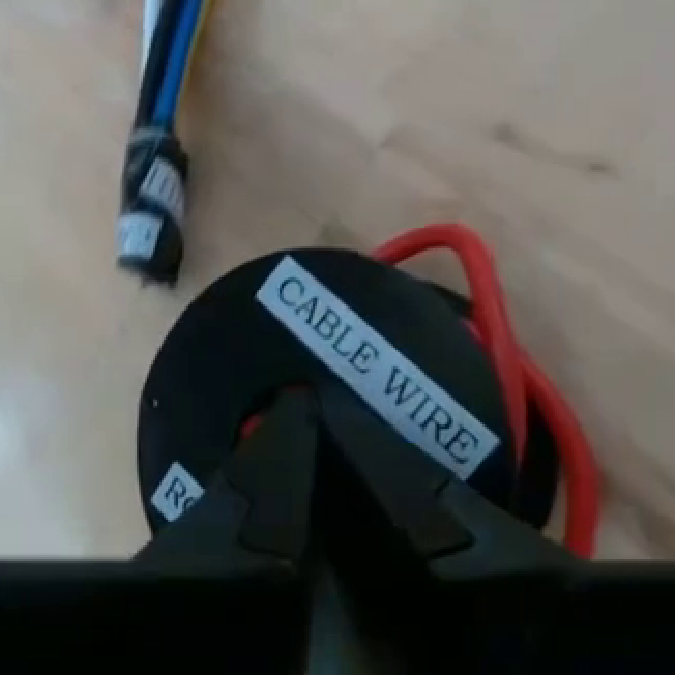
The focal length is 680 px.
[request] The black spool at pixel [218, 361] sideways from the fingers: how far? Answer in centimetres. Reply in plain English.
[reply] It's 1.6 centimetres to the left.
[request] in my own camera frame should I move up or down so I'm pointing straight at the black spool at pixel [218, 361]
Reply in plain English.
[reply] Direction: up.
[request] Distance of the black spool at pixel [218, 361] from the lens? Answer in centimetres. Reply in plain English.
[reply] Depth: 10.3 centimetres.
